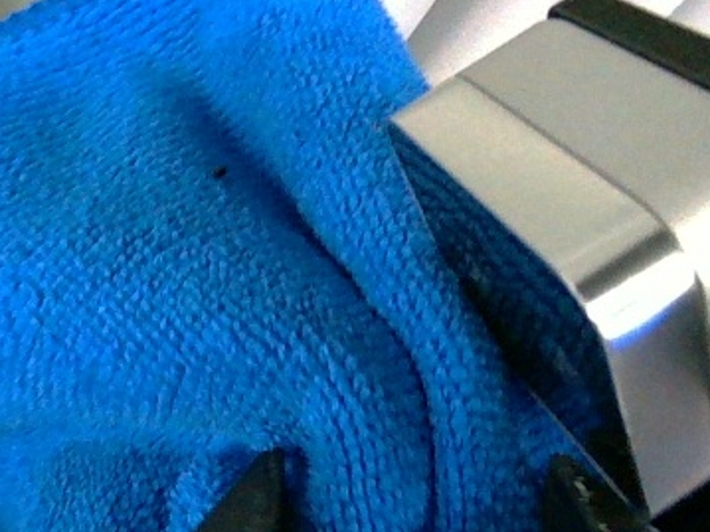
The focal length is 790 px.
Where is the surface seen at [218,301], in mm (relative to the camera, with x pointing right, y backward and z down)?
(-18, -101, 5)

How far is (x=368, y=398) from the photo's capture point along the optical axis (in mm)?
91

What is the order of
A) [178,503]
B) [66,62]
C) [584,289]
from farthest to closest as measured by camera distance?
[66,62] → [178,503] → [584,289]

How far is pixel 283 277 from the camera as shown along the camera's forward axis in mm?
102

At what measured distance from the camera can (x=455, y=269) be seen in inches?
3.81

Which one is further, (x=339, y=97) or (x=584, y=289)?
(x=339, y=97)

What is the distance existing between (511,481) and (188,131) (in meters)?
0.068

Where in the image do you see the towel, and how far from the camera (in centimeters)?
(101, 329), 10.5 centimeters

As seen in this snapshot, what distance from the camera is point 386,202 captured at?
10.2 cm

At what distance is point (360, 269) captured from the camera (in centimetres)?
10.0

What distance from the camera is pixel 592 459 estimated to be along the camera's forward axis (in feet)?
0.301

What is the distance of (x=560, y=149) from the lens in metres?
0.087

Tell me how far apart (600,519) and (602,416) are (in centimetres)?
1.1

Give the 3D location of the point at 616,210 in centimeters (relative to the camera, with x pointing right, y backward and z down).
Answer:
(2.6, -7.9, -0.5)

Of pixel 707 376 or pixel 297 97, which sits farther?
pixel 297 97

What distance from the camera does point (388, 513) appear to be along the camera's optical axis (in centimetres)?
8.8

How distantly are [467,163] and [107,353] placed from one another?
0.053 metres
